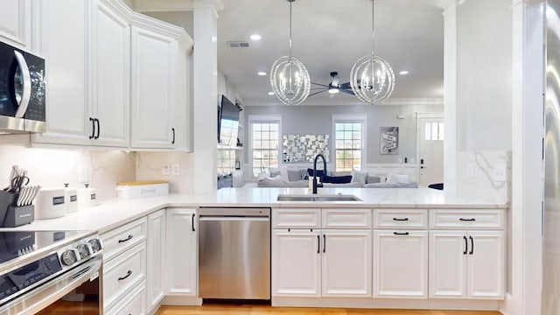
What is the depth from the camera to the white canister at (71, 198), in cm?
203.5
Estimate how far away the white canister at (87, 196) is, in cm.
223.0
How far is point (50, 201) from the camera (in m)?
1.83
